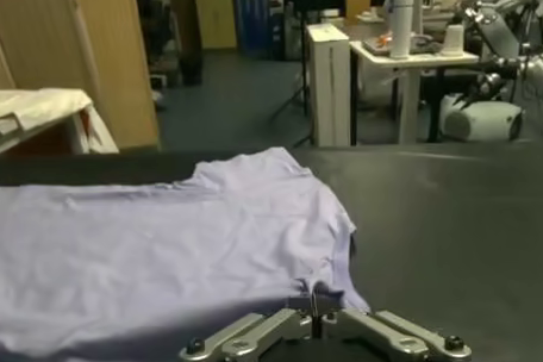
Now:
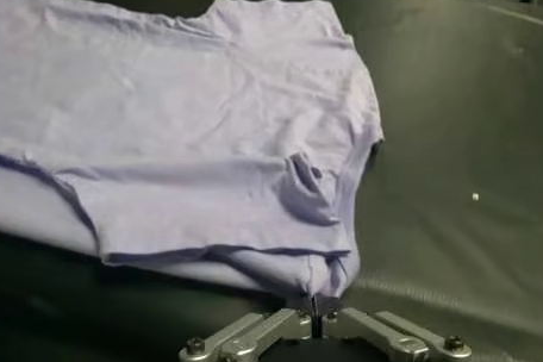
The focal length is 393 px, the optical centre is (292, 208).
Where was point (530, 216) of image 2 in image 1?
[494, 341]
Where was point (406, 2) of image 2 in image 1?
[331, 165]
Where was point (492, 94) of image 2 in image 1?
[424, 228]
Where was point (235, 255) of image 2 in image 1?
out of view
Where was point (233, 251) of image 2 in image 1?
out of view
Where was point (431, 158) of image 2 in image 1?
[386, 304]
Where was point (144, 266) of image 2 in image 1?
out of view
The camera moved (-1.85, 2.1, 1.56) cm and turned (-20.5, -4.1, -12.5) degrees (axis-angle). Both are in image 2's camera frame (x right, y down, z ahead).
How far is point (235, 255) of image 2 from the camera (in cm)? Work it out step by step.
In image 1: out of view, so can't triangulate
Depth by eye ~ 24.8 cm
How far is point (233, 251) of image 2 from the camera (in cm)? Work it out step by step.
In image 1: out of view, so can't triangulate
Depth by eye ~ 24.9 cm
